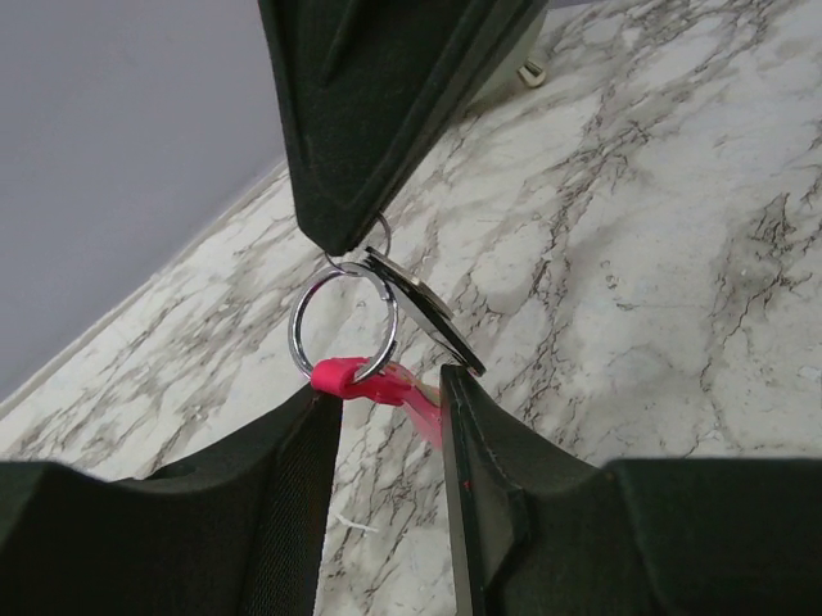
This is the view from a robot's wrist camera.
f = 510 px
(1) Which is nearer to the fingertips of the gripper, the small dark key or the pink tag?
Solution: the pink tag
